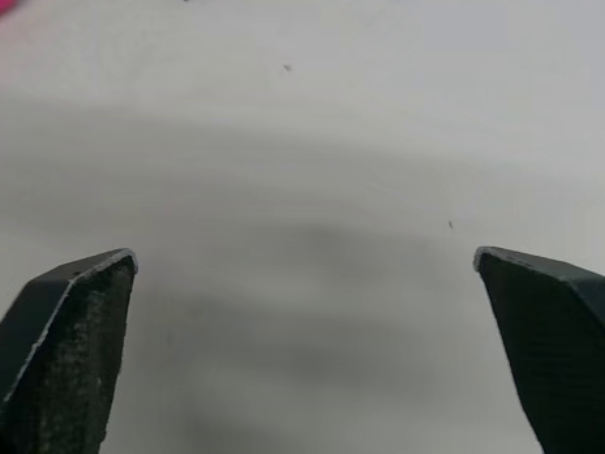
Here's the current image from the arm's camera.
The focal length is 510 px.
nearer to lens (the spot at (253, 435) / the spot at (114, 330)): the spot at (114, 330)
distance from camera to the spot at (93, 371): 7cm
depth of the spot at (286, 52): 18cm
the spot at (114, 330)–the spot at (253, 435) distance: 4cm
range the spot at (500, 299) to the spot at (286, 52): 12cm
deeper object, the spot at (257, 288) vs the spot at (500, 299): the spot at (257, 288)
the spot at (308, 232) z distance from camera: 14cm
